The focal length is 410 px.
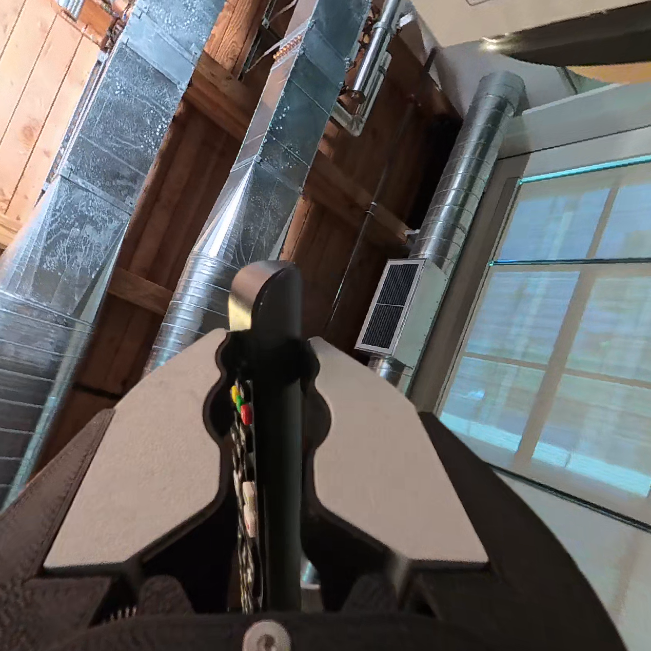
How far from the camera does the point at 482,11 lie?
364 mm

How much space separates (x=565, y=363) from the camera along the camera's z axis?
293.6 centimetres

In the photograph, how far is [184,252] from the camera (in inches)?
102.27

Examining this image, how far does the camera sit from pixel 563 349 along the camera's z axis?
2.981 metres

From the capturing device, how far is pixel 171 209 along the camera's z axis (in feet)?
8.257

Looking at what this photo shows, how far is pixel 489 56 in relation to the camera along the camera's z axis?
3138mm

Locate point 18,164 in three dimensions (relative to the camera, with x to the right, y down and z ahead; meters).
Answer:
(-1.561, -0.811, 1.989)

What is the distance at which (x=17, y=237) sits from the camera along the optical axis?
1.566 m

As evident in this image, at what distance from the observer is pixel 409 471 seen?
0.261 ft

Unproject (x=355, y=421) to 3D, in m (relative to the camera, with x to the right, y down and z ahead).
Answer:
(0.006, 0.022, 0.091)

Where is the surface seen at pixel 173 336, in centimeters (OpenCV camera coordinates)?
(-74.1, 5.7, 192.4)

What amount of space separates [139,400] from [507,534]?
78mm

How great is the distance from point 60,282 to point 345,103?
2049 mm

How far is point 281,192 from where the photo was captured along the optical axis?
2184 mm

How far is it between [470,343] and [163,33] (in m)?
2.835

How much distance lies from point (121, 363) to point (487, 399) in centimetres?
256.7
